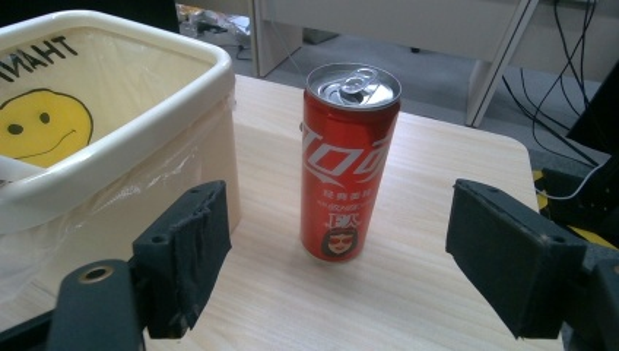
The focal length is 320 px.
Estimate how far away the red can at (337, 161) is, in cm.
20.1
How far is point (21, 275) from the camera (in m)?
0.136
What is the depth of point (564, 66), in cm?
125.6
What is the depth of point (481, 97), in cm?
148.8
